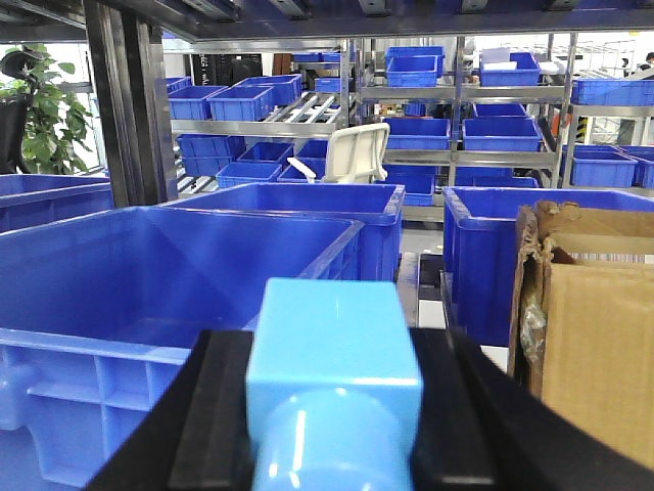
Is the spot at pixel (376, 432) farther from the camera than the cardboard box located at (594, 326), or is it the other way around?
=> the cardboard box located at (594, 326)
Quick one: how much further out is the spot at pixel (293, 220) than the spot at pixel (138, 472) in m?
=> approx. 0.569 metres
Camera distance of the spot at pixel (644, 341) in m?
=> approx. 0.301 metres
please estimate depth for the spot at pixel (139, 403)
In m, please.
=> approx. 0.241 metres
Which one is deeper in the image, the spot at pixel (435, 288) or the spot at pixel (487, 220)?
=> the spot at pixel (435, 288)
